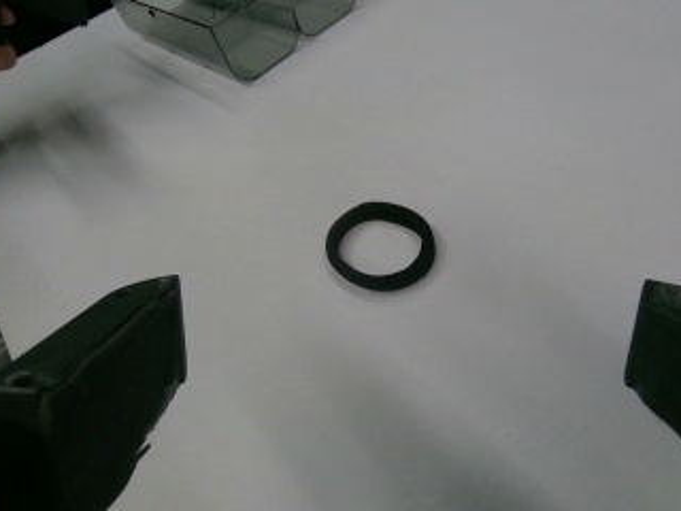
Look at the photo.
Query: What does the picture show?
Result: A black ring lies on a white surface between two dark gripper fingers, with a clear, smoky plastic container partly in view at the top.
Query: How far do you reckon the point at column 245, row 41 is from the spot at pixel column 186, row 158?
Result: roughly 3.6 inches
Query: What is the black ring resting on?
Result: A plain white surface
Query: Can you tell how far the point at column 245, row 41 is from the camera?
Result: roughly 12.1 inches
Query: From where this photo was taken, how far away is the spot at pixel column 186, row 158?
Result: roughly 11.4 inches
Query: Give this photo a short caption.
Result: Black ring between gripper fingers
